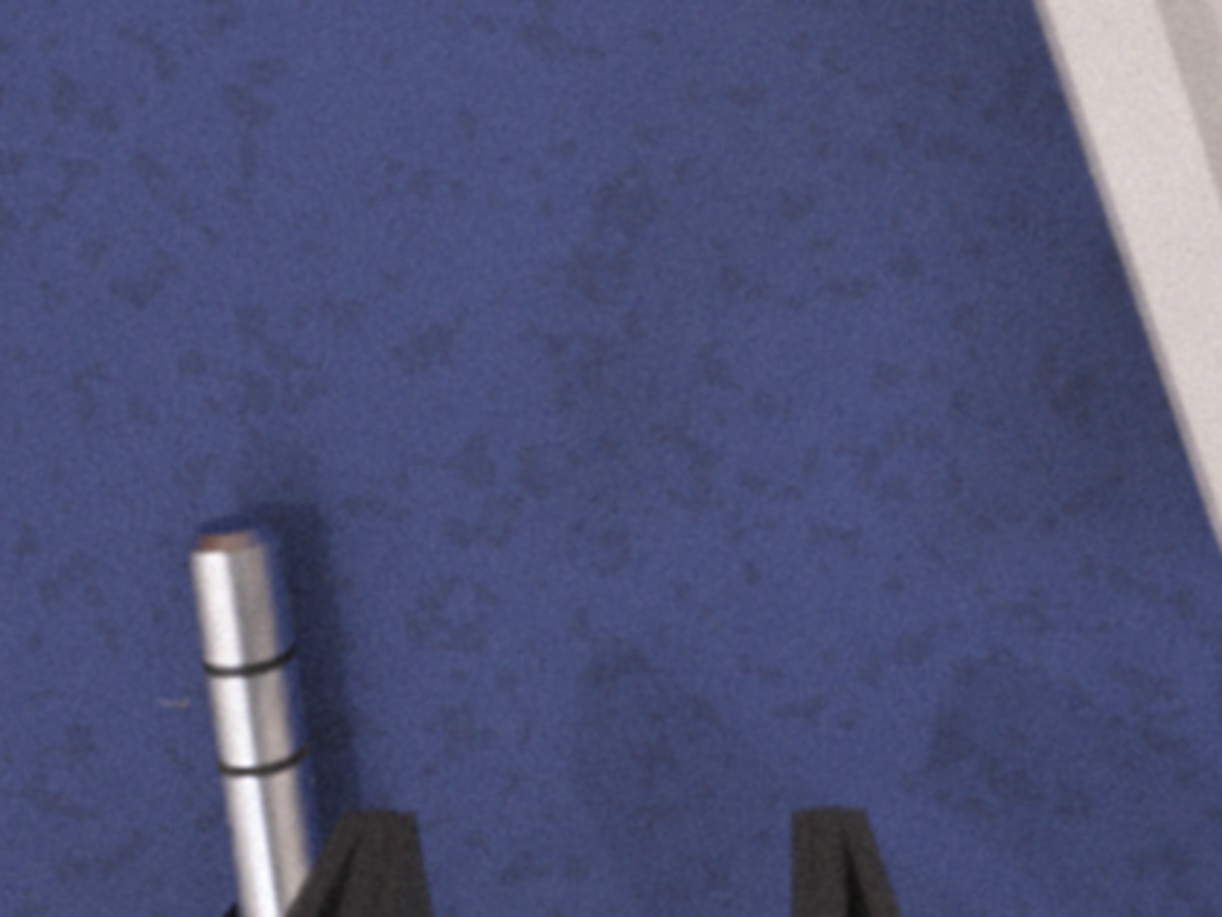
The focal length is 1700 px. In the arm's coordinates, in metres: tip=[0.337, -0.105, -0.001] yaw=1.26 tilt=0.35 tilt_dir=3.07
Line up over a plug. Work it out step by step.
Plug: at (254, 729)
Spot straight below the gripper: (664, 701)
Gap right in the picture ≈ -0.028 m
Gap up in the picture ≈ 0.001 m
Picture right, in the arm's axes = (cos(yaw), sin(yaw)) = (cos(1.26), sin(1.26)) = (0.306, 0.952)
Picture up, in the arm's axes = (-sin(yaw), cos(yaw)) = (-0.952, 0.306)
Move = gap right * picture right + gap up * picture up = -0.028 * (0.306, 0.952) + 0.001 * (-0.952, 0.306) = (-0.010, -0.026) m
New position = tip + move = (0.337, -0.105) + (-0.010, -0.026) = (0.327, -0.131) m
Distance to move = sqrt((-0.010)^2 + (-0.026)^2) = 0.028 m
Lined up already (within 0.02 m)? 0.028 >= 0.02, so no
